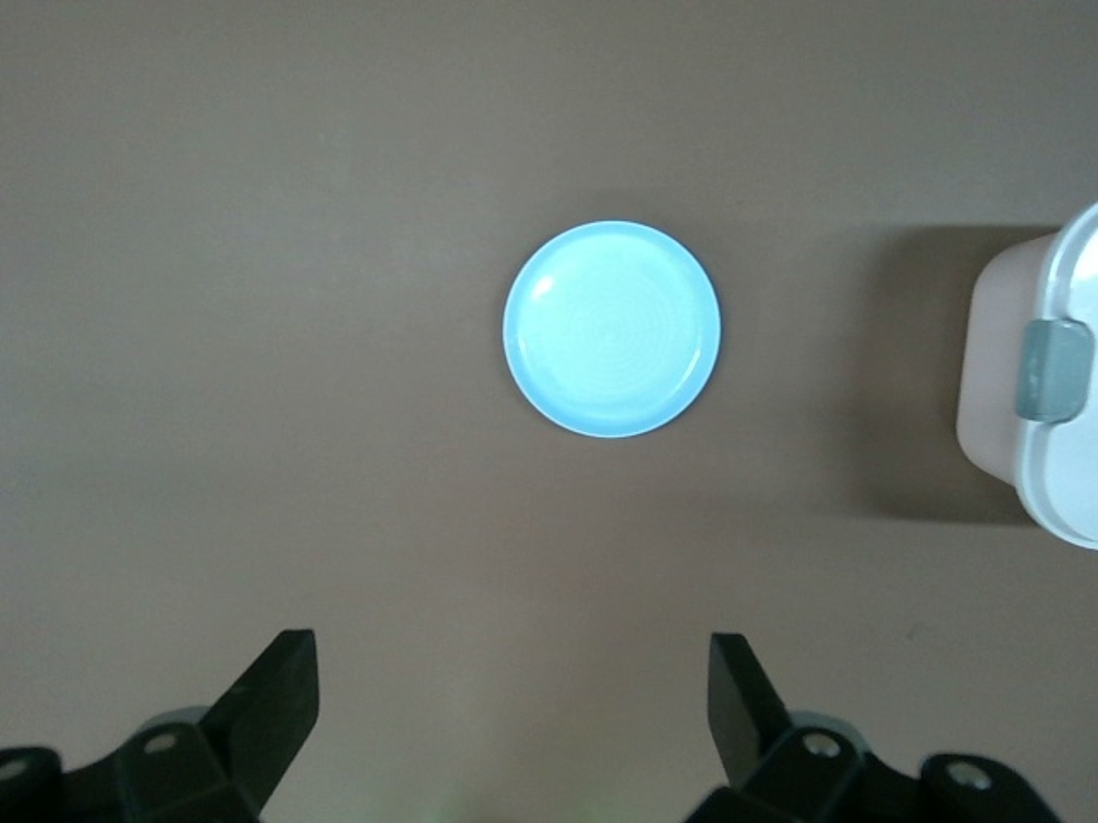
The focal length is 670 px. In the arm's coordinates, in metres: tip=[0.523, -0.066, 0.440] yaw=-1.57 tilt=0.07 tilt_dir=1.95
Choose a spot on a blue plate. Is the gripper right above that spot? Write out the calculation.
Blue plate: pixel (613, 331)
Spot straight below the gripper: (576, 432)
Error right in the image ≈ 0.033 m
Error up in the image ≈ 0.088 m
Image right, in the arm's axes = (cos(yaw), sin(yaw)) = (cos(-1.57), sin(-1.57)) = (0.001, -1.000)
Image up, in the arm's axes = (-sin(yaw), cos(yaw)) = (1.000, 0.001)
Move = error right × image right + error up × image up = 0.033 × (0.001, -1.000) + 0.088 × (1.000, 0.001) = (0.088, -0.033) m
New position = tip + move = (0.523, -0.066) + (0.088, -0.033) = (0.611, -0.099) m
Length of the move = √(0.088² + (-0.033)²) = 0.094 m
Lined up (within 0.02 m)? 0.094 ≥ 0.02, so no
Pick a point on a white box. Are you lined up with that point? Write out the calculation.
White box: pixel (1038, 402)
Spot straight below the gripper: (576, 432)
Error right in the image ≈ 0.305 m
Error up in the image ≈ 0.036 m
Image right, in the arm's axes = (cos(yaw), sin(yaw)) = (cos(-1.57), sin(-1.57)) = (0.001, -1.000)
Image up, in the arm's axes = (-sin(yaw), cos(yaw)) = (1.000, 0.001)
Move = error right × image right + error up × image up = 0.305 × (0.001, -1.000) + 0.036 × (1.000, 0.001) = (0.036, -0.305) m
New position = tip + move = (0.523, -0.066) + (0.036, -0.305) = (0.559, -0.371) m
Length of the move = √(0.036² + (-0.305)²) = 0.307 m
Lined up (within 0.02 m)? 0.307 ≥ 0.02, so no
